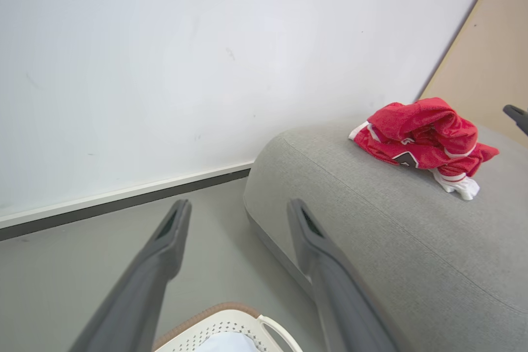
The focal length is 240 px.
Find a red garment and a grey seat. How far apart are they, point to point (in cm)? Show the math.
Red garment: at (416, 135), depth ≈ 42.0 cm
Grey seat: at (445, 252), depth ≈ 34.4 cm
Offset in the image plane ≈ 19.3 cm
Depth offset = 42.0 − 34.4 = 7.6 cm
Total distance = √(offset in the image plane² + depth offset²) = √(19.3² + 7.6²) = 20.7 cm
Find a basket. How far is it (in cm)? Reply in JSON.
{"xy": [230, 317], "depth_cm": 41.2}
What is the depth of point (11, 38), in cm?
37.3
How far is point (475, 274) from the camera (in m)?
0.32
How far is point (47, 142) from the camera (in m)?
0.50
